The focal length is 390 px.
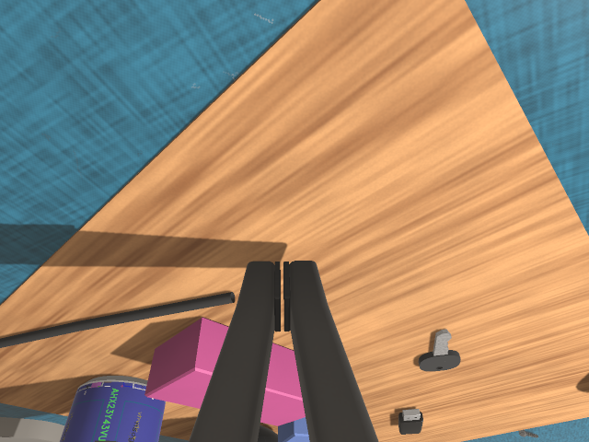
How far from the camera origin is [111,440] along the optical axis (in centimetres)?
20.6

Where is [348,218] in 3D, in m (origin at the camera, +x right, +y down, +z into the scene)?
(0.018, -0.001, 0.132)

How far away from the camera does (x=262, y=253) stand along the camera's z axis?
145 mm

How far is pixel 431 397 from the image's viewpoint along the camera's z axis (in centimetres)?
27.5

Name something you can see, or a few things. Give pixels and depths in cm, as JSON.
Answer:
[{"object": "bolt", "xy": [525, 433], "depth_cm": 34.8}, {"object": "plug", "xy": [410, 422], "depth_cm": 29.4}, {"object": "key", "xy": [440, 354], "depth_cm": 21.3}, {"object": "block", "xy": [195, 365], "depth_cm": 16.4}]

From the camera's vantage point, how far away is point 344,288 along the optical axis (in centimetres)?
16.5

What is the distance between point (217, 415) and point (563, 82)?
0.12 m

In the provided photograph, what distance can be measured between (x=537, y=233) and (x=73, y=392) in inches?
10.91

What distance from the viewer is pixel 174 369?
176 mm

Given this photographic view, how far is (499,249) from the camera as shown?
5.77 inches

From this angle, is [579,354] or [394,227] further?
[579,354]

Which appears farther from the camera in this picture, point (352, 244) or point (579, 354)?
point (579, 354)

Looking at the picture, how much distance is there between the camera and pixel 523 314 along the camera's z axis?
0.610ft

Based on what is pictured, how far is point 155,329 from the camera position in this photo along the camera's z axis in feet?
0.62

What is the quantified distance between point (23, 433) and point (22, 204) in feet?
0.84

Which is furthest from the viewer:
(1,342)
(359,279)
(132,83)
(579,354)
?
(579,354)

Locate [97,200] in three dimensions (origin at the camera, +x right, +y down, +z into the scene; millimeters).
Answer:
(-63, -7, 124)

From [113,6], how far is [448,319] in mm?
181
